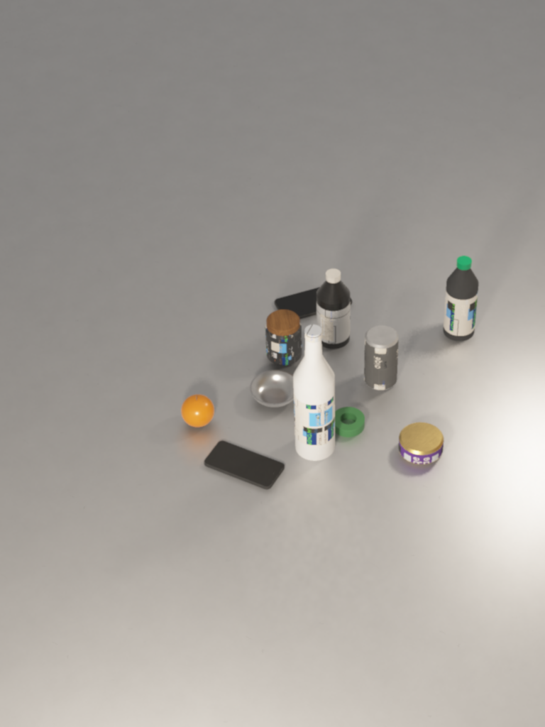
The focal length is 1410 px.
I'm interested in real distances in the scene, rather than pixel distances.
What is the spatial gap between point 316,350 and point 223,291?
0.580 m

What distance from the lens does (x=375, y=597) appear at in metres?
2.455

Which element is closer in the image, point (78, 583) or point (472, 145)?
point (78, 583)

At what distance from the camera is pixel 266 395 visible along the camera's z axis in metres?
2.821

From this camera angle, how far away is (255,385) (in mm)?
2822

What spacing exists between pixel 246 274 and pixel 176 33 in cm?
105.0

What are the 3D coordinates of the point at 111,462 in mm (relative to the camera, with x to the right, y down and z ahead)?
(-309, 190, 2707)

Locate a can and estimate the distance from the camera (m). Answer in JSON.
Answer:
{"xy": [421, 443], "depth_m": 2.669}

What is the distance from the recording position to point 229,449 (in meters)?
2.710

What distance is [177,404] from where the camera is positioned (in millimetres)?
2816

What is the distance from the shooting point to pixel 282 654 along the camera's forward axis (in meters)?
2.376

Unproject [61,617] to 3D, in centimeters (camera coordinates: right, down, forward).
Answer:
(-36.6, 43.9, 244.6)

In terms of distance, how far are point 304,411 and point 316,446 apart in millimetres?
93

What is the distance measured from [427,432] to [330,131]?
107.7cm

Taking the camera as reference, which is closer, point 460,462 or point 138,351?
point 460,462

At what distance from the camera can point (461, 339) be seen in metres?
2.919

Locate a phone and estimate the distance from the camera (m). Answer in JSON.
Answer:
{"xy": [244, 464], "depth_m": 2.681}

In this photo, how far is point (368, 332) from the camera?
9.088 feet
